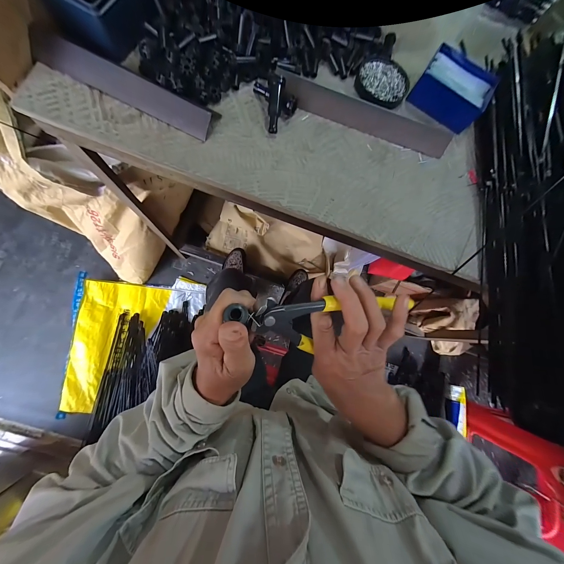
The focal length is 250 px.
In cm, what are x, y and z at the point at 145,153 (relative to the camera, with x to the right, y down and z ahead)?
(-18.0, -17.0, 32.5)

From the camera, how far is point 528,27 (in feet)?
1.626

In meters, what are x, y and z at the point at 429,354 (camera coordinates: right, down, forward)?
(0.706, 0.348, 1.175)

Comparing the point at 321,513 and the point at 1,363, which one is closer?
the point at 321,513

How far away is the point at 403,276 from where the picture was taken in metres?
0.834

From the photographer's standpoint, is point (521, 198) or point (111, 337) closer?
point (521, 198)

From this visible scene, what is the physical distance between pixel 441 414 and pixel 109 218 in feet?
4.705

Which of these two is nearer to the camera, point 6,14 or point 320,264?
point 6,14

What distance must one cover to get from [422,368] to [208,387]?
125.3 cm

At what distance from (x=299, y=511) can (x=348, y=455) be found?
0.224ft

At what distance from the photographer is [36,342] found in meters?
1.018

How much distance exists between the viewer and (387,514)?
211mm

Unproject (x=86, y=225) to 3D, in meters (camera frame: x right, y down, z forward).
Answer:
(-0.598, -0.173, 0.754)

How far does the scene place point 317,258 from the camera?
113.6 centimetres

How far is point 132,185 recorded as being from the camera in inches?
23.73

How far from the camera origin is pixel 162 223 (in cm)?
81.1

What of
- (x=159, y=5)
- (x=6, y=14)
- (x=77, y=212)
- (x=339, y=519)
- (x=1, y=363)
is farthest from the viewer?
(x=1, y=363)

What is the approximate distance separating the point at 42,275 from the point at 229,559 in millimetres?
1322

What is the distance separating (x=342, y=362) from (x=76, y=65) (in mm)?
496

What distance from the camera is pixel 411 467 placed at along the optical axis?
0.248 metres

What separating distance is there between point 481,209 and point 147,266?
1.023 m

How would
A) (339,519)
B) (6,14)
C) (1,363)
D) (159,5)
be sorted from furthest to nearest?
1. (1,363)
2. (159,5)
3. (6,14)
4. (339,519)

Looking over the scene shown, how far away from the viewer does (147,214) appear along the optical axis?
721mm
